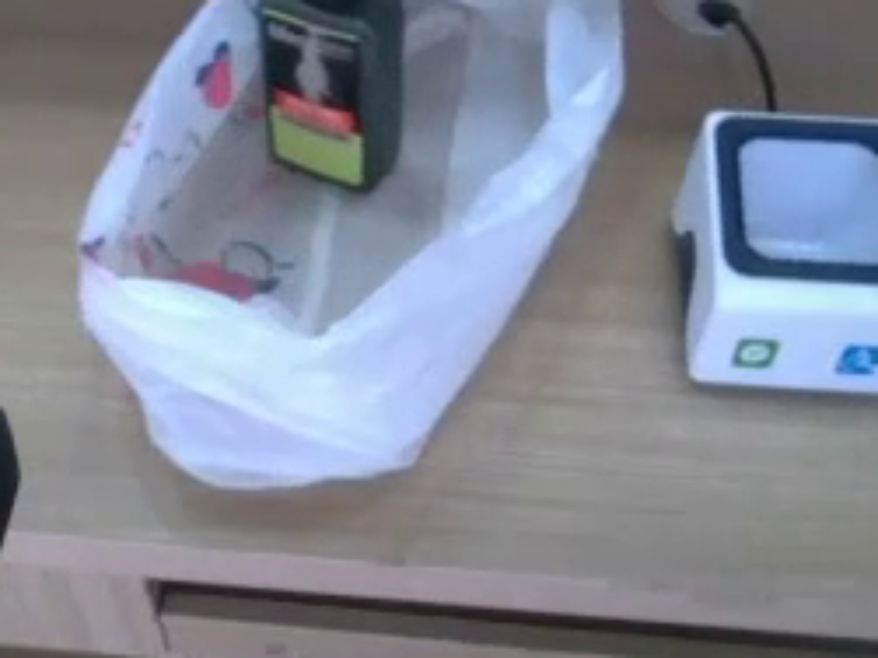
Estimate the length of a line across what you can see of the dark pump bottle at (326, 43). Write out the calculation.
Real span ≈ 6.3 cm
Opposite edges: (264, 43), (400, 43)
Span in pixels = 400 - 264 = 136 px
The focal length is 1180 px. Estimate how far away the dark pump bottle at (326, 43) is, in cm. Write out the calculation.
Distance from the camera = focal length × real span / span in pixels = 1180 × 6.3 / 136 = 54.7 cm
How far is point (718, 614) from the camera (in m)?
0.481
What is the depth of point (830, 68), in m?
0.659
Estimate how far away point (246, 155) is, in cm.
59.3
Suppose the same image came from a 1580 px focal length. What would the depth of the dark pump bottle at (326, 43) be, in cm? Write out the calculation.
Distance from the camera = focal length × real span / span in pixels = 1580 × 6.3 / 136 = 73.2 cm
